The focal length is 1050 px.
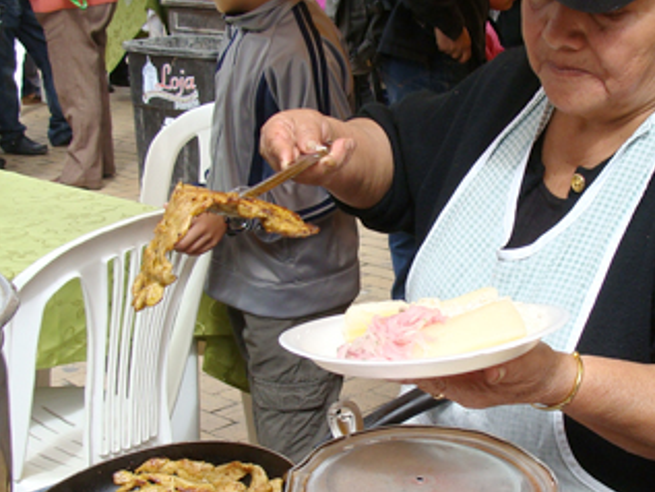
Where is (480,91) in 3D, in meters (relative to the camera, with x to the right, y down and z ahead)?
(0.27, -0.27, 1.83)

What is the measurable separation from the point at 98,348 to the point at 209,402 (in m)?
2.24

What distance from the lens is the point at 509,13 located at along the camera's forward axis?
538 cm

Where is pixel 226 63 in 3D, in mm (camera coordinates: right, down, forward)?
(-298, -541, 3179)

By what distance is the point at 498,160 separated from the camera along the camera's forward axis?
1699 millimetres

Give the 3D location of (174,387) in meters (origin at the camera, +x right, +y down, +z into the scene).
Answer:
(-0.44, 0.41, 3.07)

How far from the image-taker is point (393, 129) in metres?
1.96

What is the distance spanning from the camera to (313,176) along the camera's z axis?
1.83 metres

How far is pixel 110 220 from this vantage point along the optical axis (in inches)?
130

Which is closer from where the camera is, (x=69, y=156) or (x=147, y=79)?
(x=147, y=79)

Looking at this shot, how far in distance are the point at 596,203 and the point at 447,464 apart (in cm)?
43

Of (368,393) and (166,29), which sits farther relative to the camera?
(166,29)

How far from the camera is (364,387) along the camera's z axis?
497cm

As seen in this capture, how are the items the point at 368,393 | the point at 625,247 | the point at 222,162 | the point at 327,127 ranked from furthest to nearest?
1. the point at 368,393
2. the point at 222,162
3. the point at 327,127
4. the point at 625,247

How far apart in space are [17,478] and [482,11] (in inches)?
128

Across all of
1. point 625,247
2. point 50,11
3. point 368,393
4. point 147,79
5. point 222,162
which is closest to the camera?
point 625,247

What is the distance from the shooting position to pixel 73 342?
299cm

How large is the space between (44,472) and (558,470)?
5.72 ft

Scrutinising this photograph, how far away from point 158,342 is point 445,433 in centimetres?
160

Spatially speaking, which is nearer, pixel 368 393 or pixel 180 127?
pixel 180 127

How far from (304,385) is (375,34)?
242 cm

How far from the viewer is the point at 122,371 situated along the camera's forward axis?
283 cm

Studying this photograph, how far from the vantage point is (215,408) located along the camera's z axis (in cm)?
482
